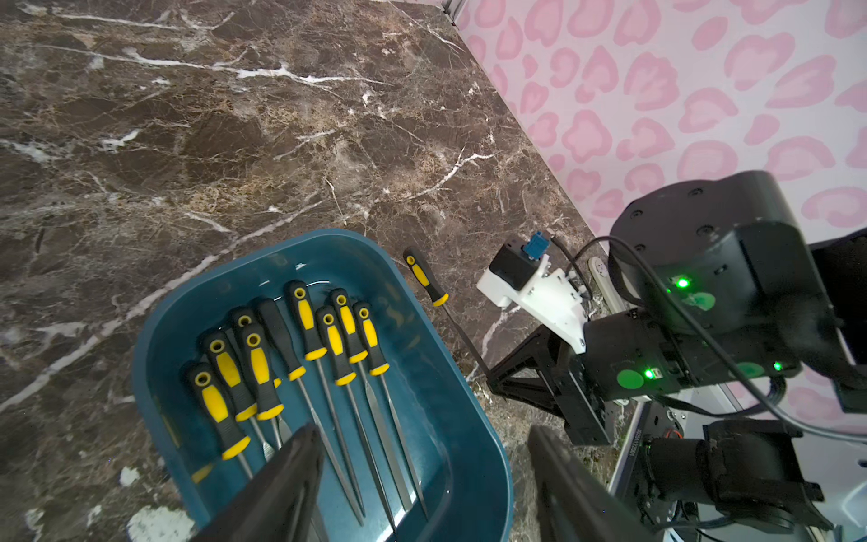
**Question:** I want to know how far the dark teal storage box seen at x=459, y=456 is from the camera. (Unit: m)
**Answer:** Around 0.257 m.

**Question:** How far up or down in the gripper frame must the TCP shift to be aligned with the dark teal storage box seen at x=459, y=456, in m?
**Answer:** Down: 0.160 m.

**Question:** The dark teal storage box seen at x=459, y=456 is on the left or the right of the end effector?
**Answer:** Right.

